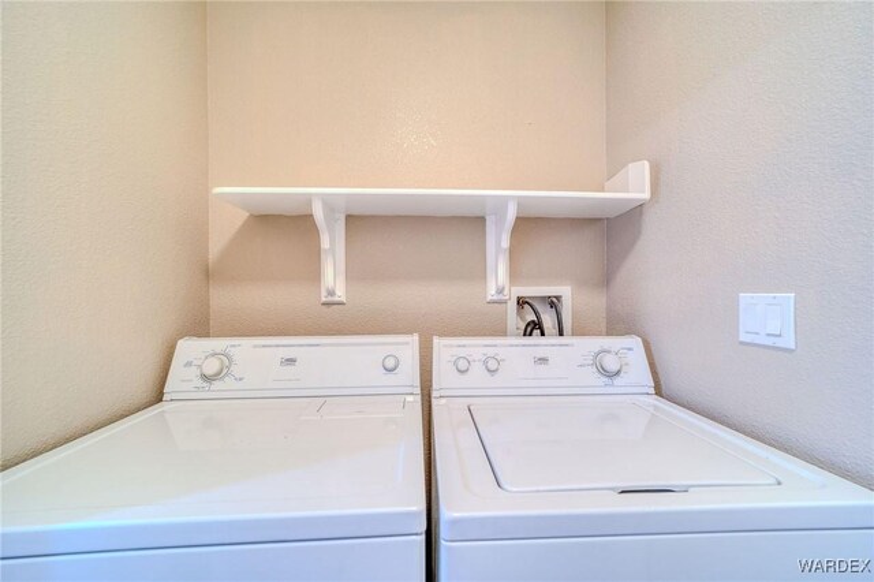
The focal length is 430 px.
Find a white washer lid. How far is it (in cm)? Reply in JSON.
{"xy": [604, 451], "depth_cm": 76.3}
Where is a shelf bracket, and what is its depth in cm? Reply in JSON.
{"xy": [331, 250], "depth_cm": 121.0}
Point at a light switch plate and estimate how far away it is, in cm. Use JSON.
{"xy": [766, 320], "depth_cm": 79.5}
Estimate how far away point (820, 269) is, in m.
0.72
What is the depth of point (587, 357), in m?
1.12
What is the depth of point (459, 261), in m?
1.34
